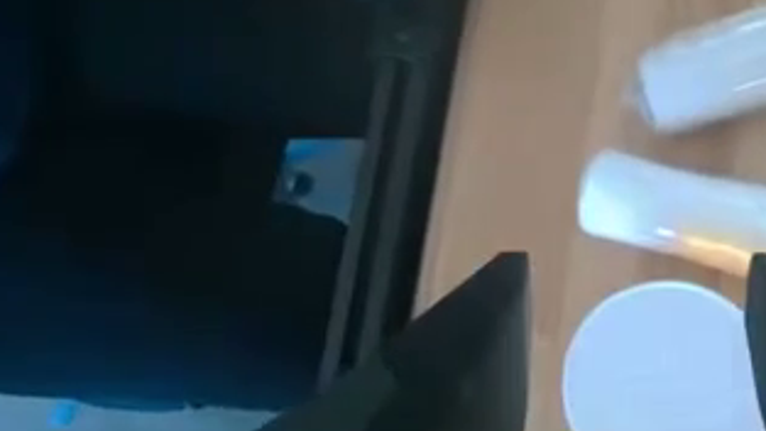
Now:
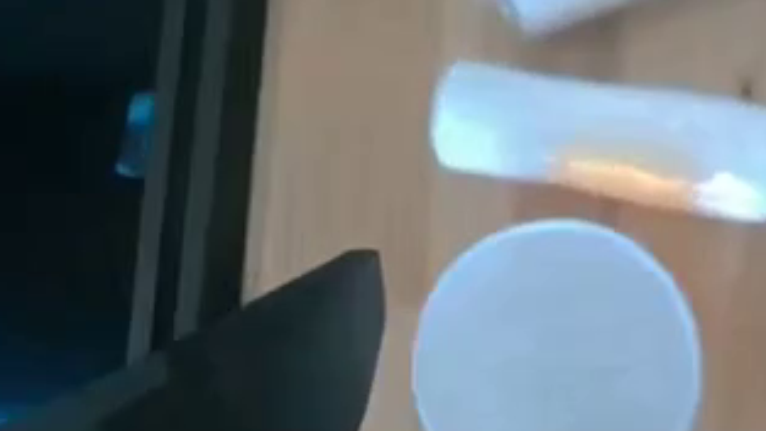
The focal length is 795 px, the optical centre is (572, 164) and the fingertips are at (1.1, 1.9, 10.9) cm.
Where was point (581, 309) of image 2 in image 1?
[689, 349]
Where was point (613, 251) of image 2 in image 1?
[716, 309]
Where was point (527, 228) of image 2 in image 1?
[650, 287]
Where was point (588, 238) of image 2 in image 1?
[699, 298]
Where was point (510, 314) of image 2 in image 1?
[639, 348]
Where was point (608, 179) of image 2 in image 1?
[714, 254]
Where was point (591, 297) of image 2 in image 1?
[697, 341]
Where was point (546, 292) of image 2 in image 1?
[666, 335]
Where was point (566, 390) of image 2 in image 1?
[672, 408]
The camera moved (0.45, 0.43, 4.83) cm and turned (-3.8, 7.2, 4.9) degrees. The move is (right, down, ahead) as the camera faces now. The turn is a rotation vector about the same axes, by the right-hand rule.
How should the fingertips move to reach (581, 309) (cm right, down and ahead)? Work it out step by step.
Same point in image 1: (689, 349)
Lens distortion: small
Without the rotation = (689, 349) rotated by (3.8, -7.2, -4.9) degrees = (600, 286)
Parallax in y = 286 − 309 = -23 px
Pixels from centre = 286 − 164 = 122 px
Depth = (focal length × move down − pixels from centre × move ahead) / parallax = (795 × 0.43 − 122 × 4.83) / (-23) = (341.85 − 589.26) / (-23) = -247.41 / (-23) = 10.8 cm
Right of the camera = (x − centre x) × depth / focal length = (581 − 572) × 10.8 / 795 = 0.1 cm
Down from the camera = (y − centre y) × depth / focal length = (309 − 164) × 10.8 / 795 = 2.0 cm
From the fingertips = (right, down, depth) − fingertips = (0.1, 2.0, 10.8) − (1.1, 1.9, 10.9) = (-1.0, 0.1, -0.1) cm
If I closed now, would that point be between the fingertips? yes
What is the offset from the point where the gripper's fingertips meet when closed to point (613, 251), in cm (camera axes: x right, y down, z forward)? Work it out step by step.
Same point in image 1: (716, 309)
Lens distortion: small
Without the rotation = (716, 309) rotated by (3.8, -7.2, -4.9) degrees = (623, 245)
Parallax in x = 623 − 613 = 10 px
Pixels from centre = 623 − 572 = 51 px
Depth = (focal length × move right − pixels from centre × move ahead) / parallax = (795 × 0.45 − 51 × 4.83) / 10 = (357.75 − 246.33) / 10 = 111.42 / 10 = 11.1 cm
Right of the camera = (x − centre x) × depth / focal length = (613 − 572) × 11.1 / 795 = 0.6 cm
Down from the camera = (y − centre y) × depth / focal length = (251 − 164) × 11.1 / 795 = 1.2 cm
From the fingertips = (right, down, depth) − fingertips = (0.6, 1.2, 11.1) − (1.1, 1.9, 10.9) = (-0.5, -0.7, 0.2) cm
If I closed now, would that point be between the fingertips? yes
